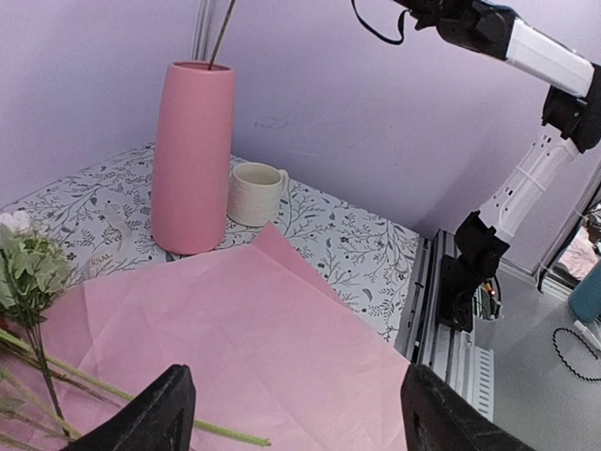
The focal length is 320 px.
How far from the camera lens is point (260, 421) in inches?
11.38

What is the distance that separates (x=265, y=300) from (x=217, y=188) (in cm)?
16.8

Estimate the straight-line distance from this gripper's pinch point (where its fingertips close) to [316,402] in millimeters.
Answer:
274

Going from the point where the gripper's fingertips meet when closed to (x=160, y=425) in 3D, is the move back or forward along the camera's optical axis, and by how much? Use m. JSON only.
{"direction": "back", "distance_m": 0.027}

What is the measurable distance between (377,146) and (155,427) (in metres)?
0.711

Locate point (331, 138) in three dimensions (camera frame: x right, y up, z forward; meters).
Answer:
(0.082, 0.197, 0.742)

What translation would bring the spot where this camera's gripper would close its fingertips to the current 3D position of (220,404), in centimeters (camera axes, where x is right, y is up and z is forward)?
(-8.2, -14.2, 20.1)

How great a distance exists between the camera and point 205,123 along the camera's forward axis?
0.364 m

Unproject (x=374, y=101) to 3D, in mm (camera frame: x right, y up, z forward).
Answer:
(169, 265, 660)

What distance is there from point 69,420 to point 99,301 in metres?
0.163

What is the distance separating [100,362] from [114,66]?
1.917 ft

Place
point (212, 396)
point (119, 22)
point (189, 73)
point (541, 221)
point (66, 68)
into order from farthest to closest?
point (541, 221), point (119, 22), point (66, 68), point (189, 73), point (212, 396)

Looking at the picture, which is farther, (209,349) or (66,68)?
(66,68)

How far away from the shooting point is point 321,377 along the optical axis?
0.350m

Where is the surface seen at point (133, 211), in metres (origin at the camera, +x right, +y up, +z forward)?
(-0.295, 0.017, 0.526)

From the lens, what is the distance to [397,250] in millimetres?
610

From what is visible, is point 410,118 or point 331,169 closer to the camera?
point 410,118

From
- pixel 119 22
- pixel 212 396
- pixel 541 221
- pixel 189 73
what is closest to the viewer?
pixel 212 396

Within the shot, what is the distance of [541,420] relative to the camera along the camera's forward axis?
31.7 centimetres

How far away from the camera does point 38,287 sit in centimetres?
28.0

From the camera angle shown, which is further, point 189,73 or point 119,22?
point 119,22

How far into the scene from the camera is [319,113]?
72.8 centimetres

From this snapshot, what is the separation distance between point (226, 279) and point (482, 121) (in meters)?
0.588

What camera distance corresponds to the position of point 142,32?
574mm

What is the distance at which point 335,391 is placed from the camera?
1.106 feet

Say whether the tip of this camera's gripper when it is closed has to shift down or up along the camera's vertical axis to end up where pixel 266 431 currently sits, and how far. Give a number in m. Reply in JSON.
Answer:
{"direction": "down", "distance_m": 0.165}

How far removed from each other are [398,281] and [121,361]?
1.454ft
